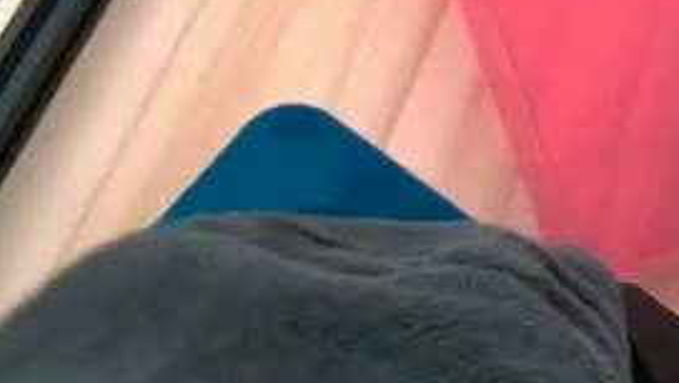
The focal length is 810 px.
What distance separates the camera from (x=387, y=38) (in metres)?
0.353

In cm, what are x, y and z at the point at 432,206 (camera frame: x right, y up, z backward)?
(3.2, -0.5, -27.3)

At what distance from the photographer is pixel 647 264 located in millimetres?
305

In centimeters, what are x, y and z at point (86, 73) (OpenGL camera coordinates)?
(-9.8, 4.8, -35.6)

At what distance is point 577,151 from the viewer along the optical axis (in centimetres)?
33.1

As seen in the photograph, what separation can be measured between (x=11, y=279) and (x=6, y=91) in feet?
0.232

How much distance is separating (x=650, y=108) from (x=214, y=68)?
0.185 m

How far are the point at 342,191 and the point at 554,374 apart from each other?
8.99 inches

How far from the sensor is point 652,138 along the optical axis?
0.330 m

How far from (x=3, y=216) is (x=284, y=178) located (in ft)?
0.381

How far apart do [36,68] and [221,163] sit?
0.370 ft

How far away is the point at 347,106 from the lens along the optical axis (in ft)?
1.130

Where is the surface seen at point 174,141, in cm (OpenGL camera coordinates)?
(-6.3, 2.0, -34.5)

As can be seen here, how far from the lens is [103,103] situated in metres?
0.352

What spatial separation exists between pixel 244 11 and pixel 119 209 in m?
0.097

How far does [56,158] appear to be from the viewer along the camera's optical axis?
347 millimetres

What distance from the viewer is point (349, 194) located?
0.300m

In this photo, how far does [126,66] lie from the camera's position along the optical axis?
1.168 feet
